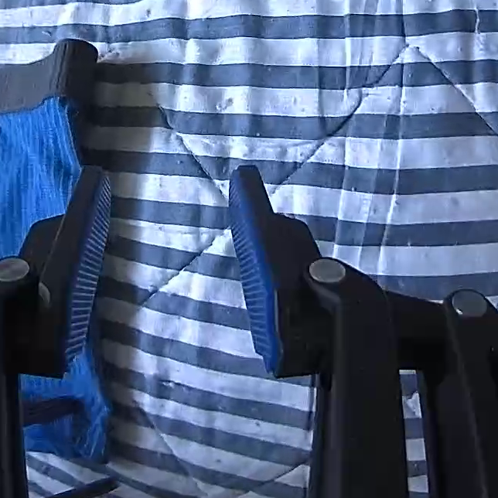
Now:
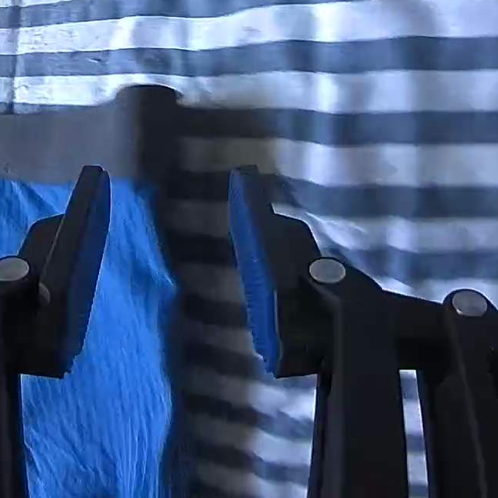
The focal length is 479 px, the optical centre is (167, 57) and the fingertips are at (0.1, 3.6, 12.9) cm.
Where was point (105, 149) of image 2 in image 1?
[46, 89]
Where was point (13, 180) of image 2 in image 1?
out of view
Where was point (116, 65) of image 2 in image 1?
[60, 35]
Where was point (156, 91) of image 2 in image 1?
[82, 47]
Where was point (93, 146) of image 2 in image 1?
[39, 89]
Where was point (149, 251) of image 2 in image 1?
[69, 153]
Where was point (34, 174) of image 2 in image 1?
out of view
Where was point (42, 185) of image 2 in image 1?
[1, 116]
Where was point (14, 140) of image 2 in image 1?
out of view
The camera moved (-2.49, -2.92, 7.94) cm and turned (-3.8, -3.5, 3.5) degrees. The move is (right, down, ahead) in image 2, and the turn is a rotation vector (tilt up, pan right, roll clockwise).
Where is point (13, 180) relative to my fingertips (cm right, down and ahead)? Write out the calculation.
Match in image 1: out of view, so can't triangulate
Depth ≈ 18.8 cm
Right of the camera ≈ -6.4 cm
Down from the camera ≈ 5.1 cm
Offset = (right, down, depth) - fingertips = (-6.4, 5.1, 18.8) - (0.1, 3.6, 12.9) = (-6.5, 1.5, 5.9) cm
Between the fingers? no
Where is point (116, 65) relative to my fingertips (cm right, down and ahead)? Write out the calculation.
Match in image 1: (60, 35)
Lens distortion: small
With the camera's turn undone = (60, 35) rotated by (3.8, 3.5, -3.5) degrees = (88, 9)
Parallax in y = 9 - 65 = -56 px
Pixels from centre = 9 - 57 = -48 px
Depth = (focal length * move down - pixels from centre * move ahead) / parallax = (479 * (-2.92) - (-48) * 7.94) / (-56) = (-1398.68 - (-381.12)) / (-56) = -1017.56 / (-56) = 18.2 cm
Right of the camera = (x - centre x) * depth / focal length = (116 - 167) * 18.2 / 479 = -1.9 cm
Down from the camera = (y - centre y) * depth / focal length = (65 - 57) * 18.2 / 479 = 0.3 cm
Offset = (right, down, depth) - fingertips = (-1.9, 0.3, 18.2) - (0.1, 3.6, 12.9) = (-2.0, -3.3, 5.3) cm
Between the fingers? no
